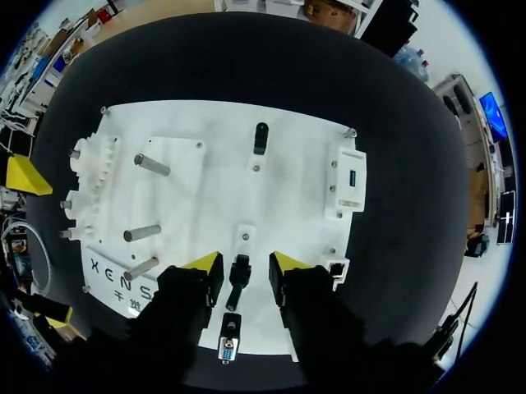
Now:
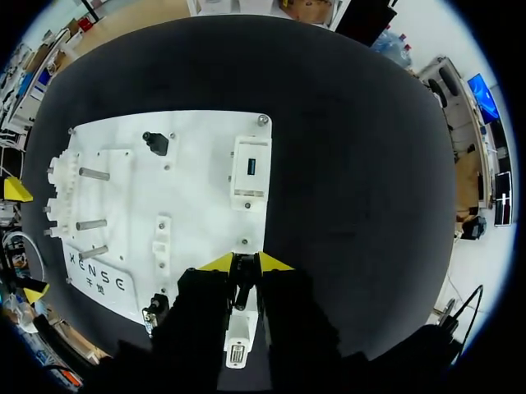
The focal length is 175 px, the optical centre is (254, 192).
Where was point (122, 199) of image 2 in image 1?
[185, 200]
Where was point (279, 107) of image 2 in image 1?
[357, 122]
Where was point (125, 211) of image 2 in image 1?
[189, 215]
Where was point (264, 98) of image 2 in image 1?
[344, 111]
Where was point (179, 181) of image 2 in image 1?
[269, 186]
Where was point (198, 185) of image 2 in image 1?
[291, 192]
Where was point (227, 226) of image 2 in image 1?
[317, 235]
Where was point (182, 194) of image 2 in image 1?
[273, 200]
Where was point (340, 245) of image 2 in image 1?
[395, 251]
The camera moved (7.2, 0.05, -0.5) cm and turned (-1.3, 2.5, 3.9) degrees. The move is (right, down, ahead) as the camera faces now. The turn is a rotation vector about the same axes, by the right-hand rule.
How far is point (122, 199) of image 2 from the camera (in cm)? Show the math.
In image 1: (185, 200)
Lens distortion: too large to triangulate
Depth ≈ 14.0 cm
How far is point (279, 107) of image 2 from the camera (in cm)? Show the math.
In image 1: (357, 122)
Lens distortion: too large to triangulate
Depth ≈ 15.8 cm
